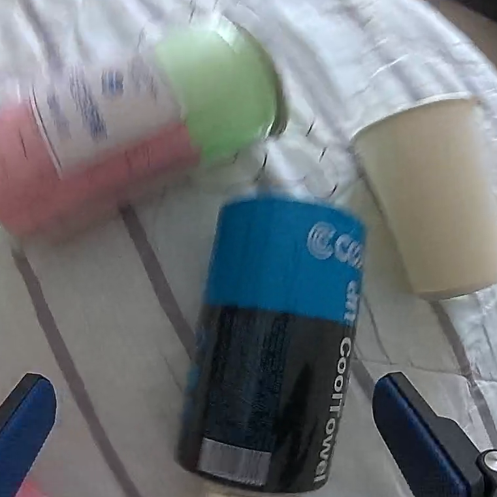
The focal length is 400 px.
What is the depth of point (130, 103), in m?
0.14
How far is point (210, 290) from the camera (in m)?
0.15
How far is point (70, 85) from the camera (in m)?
0.14
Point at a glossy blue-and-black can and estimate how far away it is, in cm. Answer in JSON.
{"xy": [283, 288], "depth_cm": 13.3}
